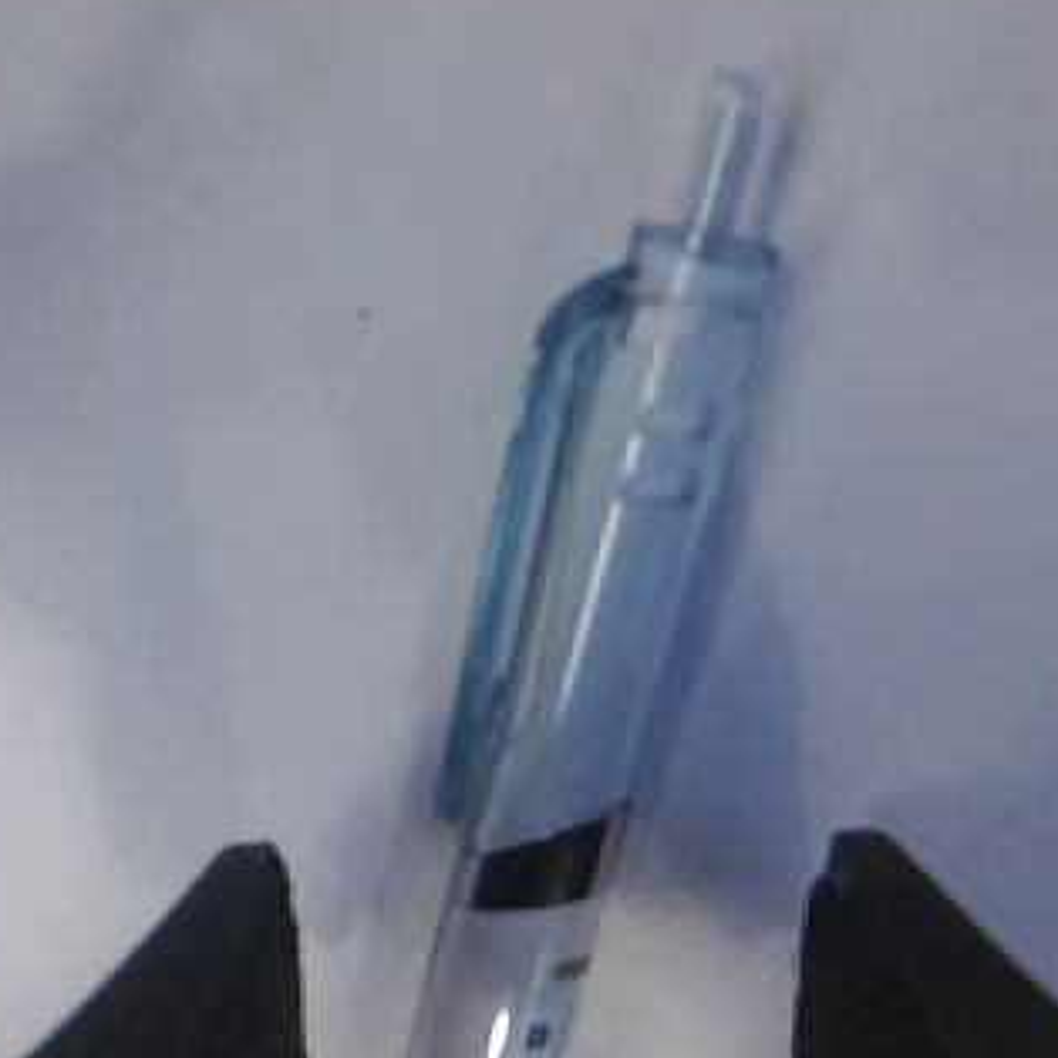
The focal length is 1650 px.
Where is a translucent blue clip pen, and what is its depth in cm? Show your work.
Location: (625, 436)
Edges: (463, 678), (652, 727)
Size in the image = √((652 - 463)² + (727 - 678)²) = 195 px
Actual size ≈ 1.5 cm
Depth = focal length × actual size / size in the image = 1650 × 1.5 / 195 = 12.7 cm
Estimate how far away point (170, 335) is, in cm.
13.2
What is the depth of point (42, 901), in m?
0.14
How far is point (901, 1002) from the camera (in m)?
0.09
